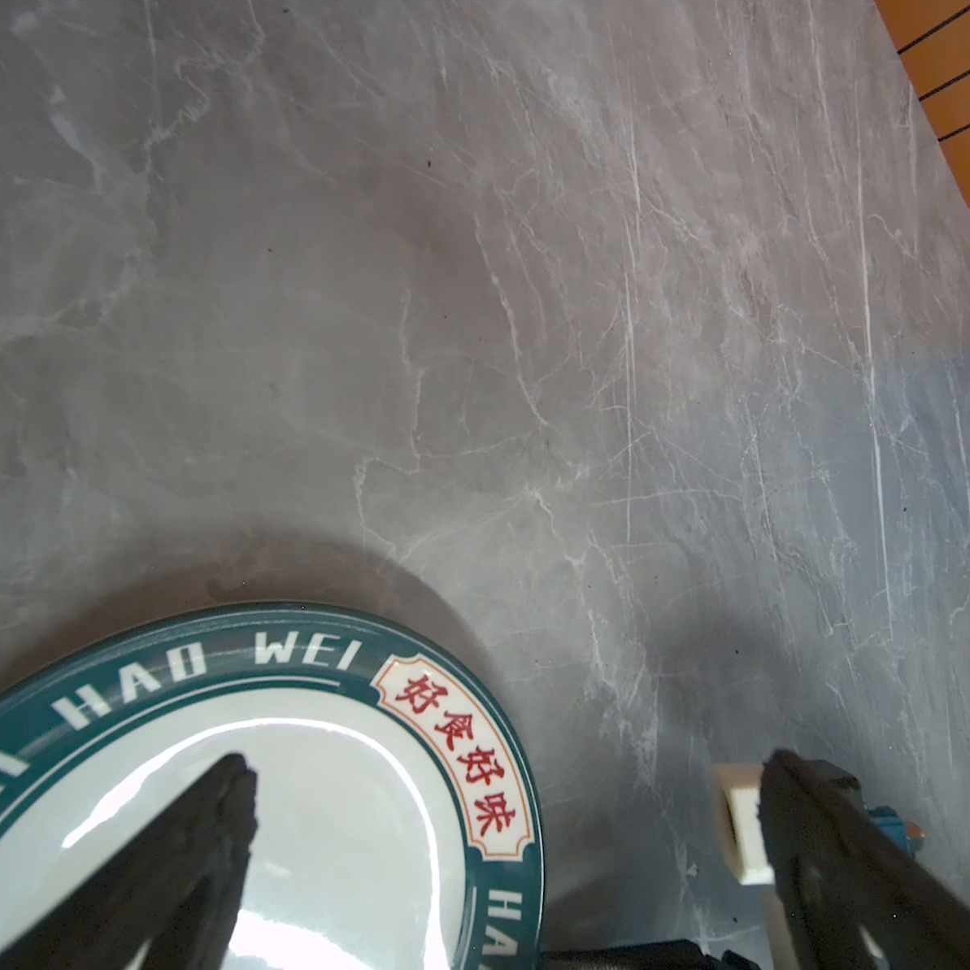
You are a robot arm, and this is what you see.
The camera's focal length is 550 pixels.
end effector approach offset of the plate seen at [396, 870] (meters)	0.052
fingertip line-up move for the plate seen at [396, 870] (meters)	0.038 left / 0.114 down
